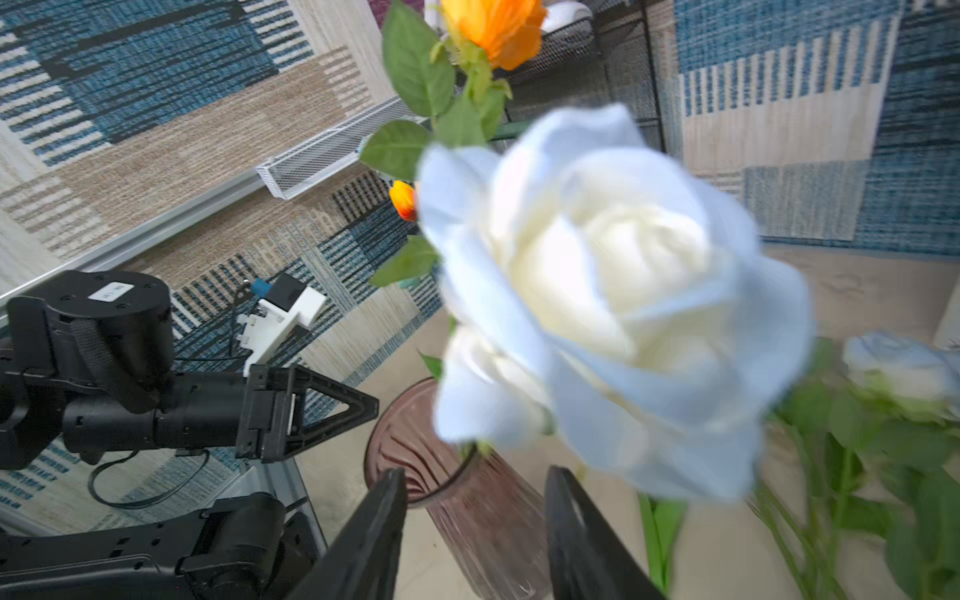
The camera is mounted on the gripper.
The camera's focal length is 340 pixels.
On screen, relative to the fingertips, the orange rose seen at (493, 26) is higher.
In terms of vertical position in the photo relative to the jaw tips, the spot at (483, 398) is further up.
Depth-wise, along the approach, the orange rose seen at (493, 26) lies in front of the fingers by 17.5 cm.
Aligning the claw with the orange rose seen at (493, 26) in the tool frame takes 0.9 cm to the right and 13.1 cm up.
